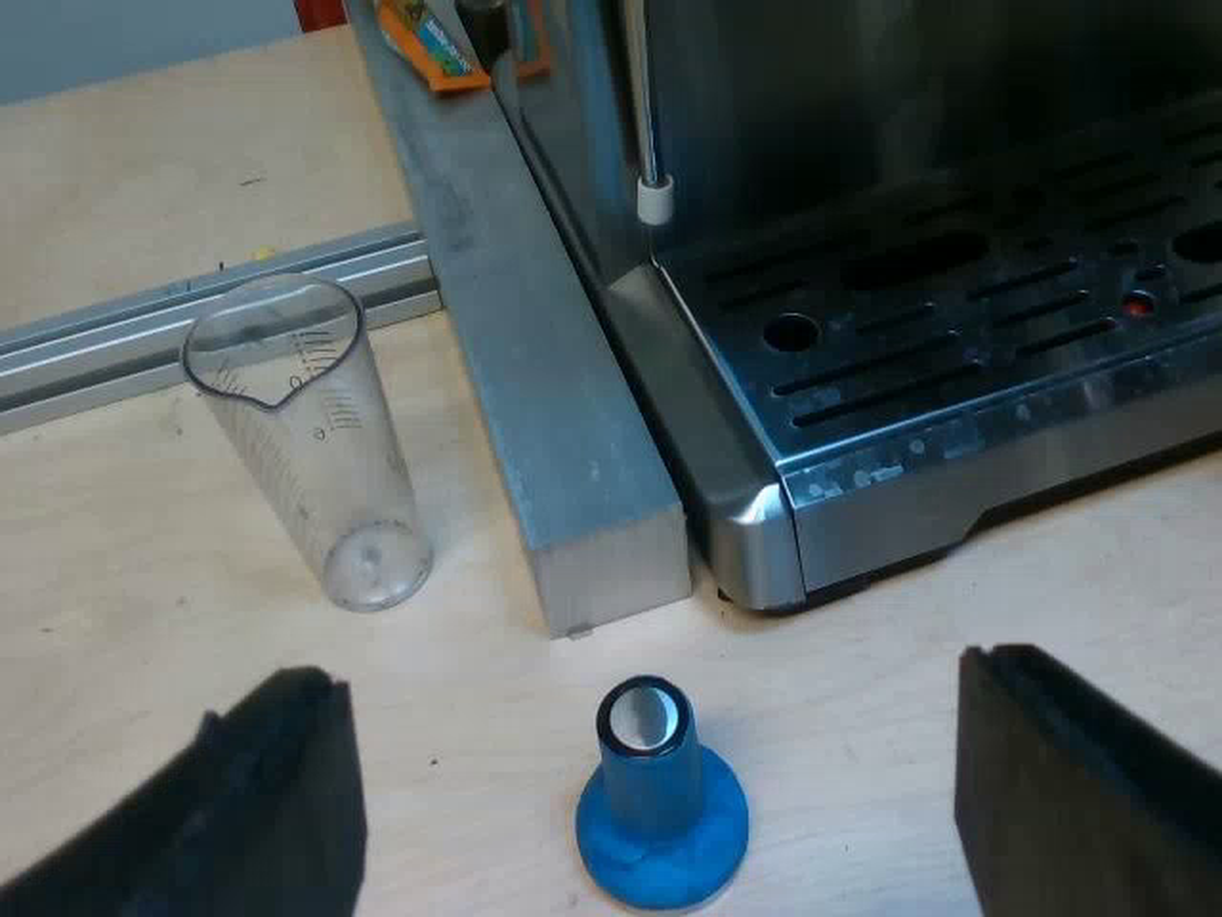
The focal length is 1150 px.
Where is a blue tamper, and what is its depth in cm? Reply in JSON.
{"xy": [659, 812], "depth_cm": 30.7}
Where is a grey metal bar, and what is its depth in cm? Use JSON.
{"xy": [545, 402], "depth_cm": 39.7}
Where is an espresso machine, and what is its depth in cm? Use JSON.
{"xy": [917, 440], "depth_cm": 36.4}
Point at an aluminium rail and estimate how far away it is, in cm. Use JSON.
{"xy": [115, 344], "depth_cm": 47.9}
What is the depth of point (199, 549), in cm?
43.6
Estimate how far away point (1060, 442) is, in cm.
37.3
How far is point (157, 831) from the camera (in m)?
0.077
